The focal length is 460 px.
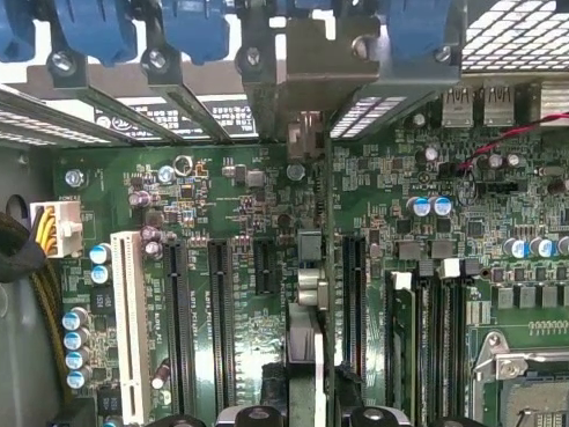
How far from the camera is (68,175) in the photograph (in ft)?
0.675

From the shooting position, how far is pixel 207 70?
0.333 ft

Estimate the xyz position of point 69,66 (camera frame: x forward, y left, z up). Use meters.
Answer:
(0.097, 0.045, 0.031)

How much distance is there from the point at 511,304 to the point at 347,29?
0.548 feet

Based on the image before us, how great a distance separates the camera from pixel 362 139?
208 millimetres

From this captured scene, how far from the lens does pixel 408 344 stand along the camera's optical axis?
0.208 meters

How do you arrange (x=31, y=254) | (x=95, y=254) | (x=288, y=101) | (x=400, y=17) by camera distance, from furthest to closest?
(x=95, y=254)
(x=31, y=254)
(x=288, y=101)
(x=400, y=17)

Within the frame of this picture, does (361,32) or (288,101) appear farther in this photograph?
(288,101)

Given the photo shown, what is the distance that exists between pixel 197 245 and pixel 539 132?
162 millimetres

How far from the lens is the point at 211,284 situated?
20.9 cm

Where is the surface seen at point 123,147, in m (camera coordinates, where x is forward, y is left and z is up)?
(0.207, 0.073, 0.030)

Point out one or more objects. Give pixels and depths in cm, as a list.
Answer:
- gpu (307, 392): 13.1 cm
- motherboard (231, 243): 20.9 cm
- grey bracket strip (317, 82): 10.4 cm
- blue clips (194, 10): 8.5 cm

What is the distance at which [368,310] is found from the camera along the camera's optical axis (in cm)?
21.0

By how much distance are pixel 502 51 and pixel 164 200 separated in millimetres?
146

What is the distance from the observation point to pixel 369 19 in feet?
0.319

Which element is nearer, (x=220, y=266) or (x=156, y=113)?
(x=156, y=113)

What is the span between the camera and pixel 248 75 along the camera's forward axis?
101mm

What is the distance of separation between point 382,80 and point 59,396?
20.5 centimetres
